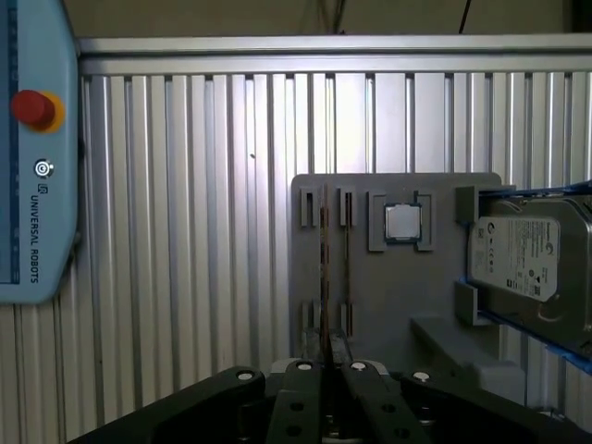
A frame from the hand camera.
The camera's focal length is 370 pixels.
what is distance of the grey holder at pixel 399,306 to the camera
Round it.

The distance from the camera to the grey holder at pixel 399,306 is 36 centimeters.

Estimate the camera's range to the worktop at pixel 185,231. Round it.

The distance from the camera to the worktop at pixel 185,231 is 36 centimeters.

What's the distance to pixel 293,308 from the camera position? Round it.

The camera is separated from pixel 293,308 by 36 centimeters.

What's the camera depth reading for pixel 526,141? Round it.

The camera sees pixel 526,141 at a depth of 36 centimeters.

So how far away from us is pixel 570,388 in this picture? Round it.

Seen from the camera, pixel 570,388 lies at a depth of 37 centimeters.

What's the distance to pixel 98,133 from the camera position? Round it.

The camera is separated from pixel 98,133 by 36 centimeters.

